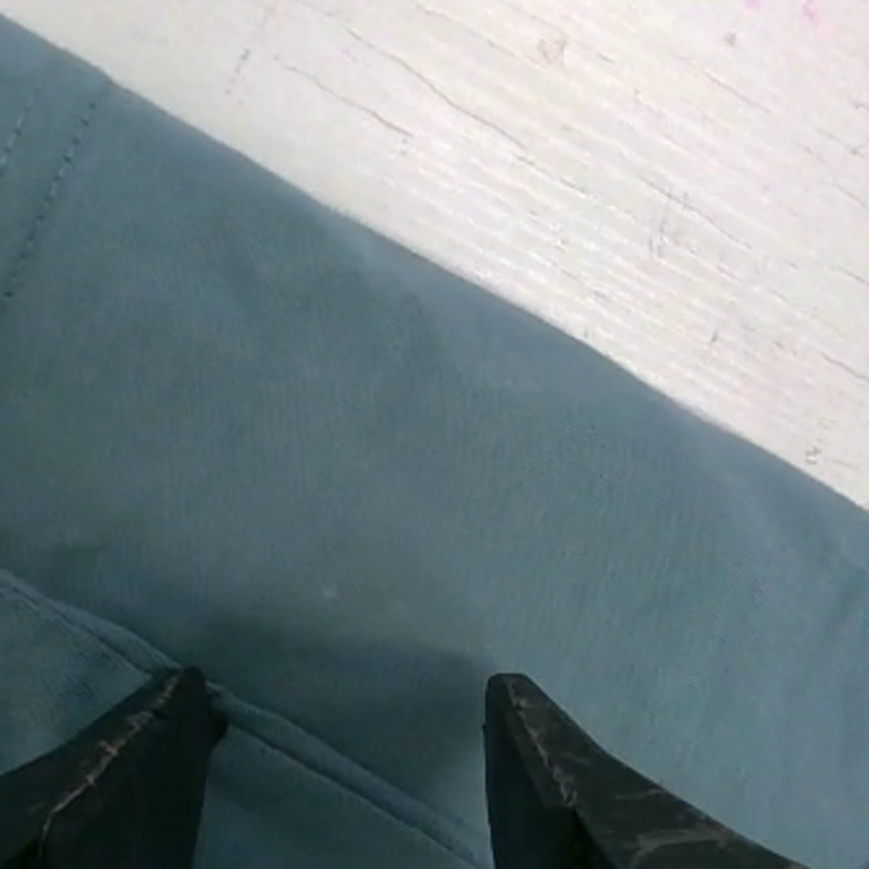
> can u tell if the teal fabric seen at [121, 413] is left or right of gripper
left
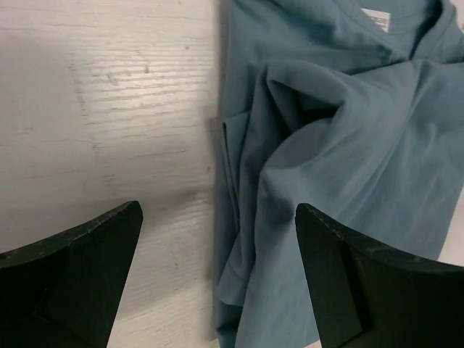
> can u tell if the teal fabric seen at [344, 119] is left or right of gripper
right
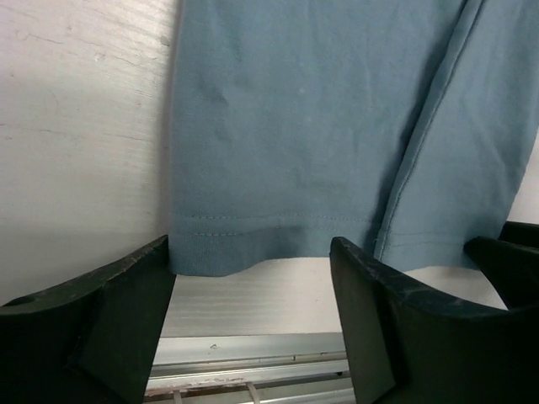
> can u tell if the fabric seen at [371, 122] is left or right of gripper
right
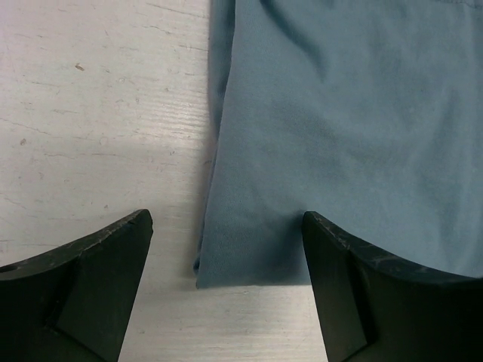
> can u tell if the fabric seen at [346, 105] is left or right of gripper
right
